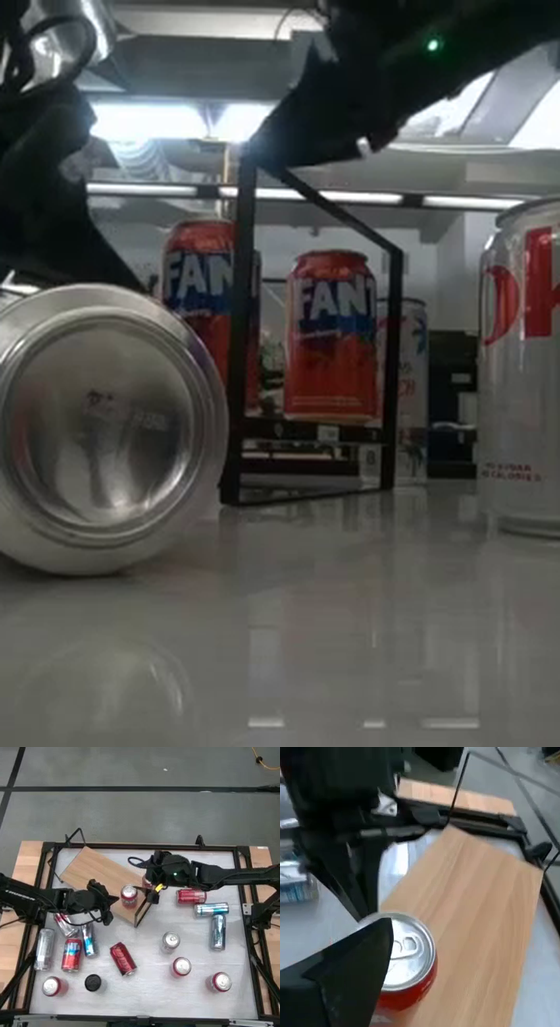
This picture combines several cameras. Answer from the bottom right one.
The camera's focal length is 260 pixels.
Q1. how far left right up down to get on the can at 407,962
A) right 4.1 cm, down 4.6 cm
B) right 4.1 cm, up 4.6 cm
C) left 4.1 cm, down 4.6 cm
D) left 4.1 cm, up 4.6 cm
A1. C

Q2. What's the along-axis gap between the gripper tips and the can at 407,962?
A) 2.8 cm
B) 4.2 cm
A2. B

